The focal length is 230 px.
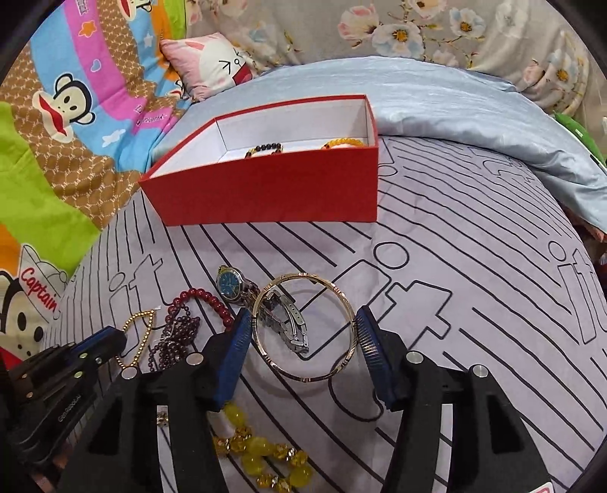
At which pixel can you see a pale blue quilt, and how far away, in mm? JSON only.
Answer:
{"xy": [455, 99], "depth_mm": 341}

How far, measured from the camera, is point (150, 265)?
202mm

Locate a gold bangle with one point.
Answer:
(343, 357)

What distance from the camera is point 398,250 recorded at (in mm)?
163

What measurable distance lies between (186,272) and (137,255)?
0.092 m

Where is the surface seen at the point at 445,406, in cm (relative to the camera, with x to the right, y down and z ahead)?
(7.7, 8.2, 9.1)

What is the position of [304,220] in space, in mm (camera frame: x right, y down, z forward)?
(0, -29, 199)

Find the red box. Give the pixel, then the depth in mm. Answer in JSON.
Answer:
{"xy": [273, 193], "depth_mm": 180}

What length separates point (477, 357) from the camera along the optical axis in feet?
0.332

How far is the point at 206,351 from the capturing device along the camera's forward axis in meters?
0.082

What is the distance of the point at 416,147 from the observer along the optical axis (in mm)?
259

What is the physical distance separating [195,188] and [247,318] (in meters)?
0.136

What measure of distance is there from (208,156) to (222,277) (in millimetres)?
234

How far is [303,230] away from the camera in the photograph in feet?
0.630

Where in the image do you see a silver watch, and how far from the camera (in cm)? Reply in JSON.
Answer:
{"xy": [231, 284], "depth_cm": 15.6}

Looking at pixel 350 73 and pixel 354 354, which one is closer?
pixel 354 354

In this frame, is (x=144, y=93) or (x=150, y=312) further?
(x=144, y=93)

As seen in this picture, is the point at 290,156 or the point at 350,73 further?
the point at 350,73

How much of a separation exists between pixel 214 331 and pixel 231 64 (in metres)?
1.033

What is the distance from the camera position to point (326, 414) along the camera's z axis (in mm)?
104

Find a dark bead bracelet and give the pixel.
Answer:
(265, 148)

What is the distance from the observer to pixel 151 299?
0.173m
